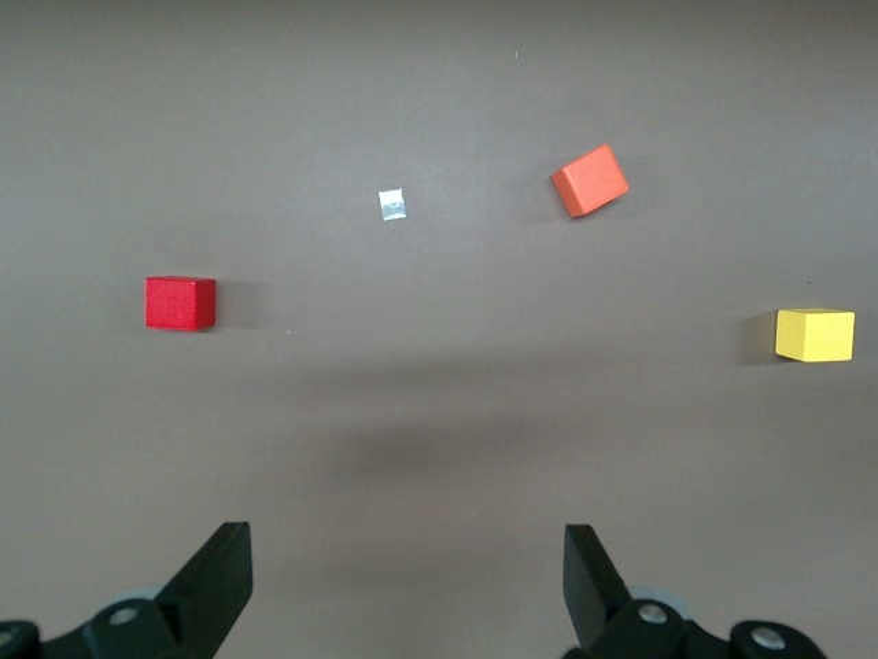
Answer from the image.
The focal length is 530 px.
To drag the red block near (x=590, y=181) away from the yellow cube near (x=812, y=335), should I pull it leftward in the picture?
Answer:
yes
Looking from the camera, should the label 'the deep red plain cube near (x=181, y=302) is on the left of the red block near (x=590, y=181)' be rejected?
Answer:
no
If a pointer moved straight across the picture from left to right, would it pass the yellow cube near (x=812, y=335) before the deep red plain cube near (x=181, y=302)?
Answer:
no
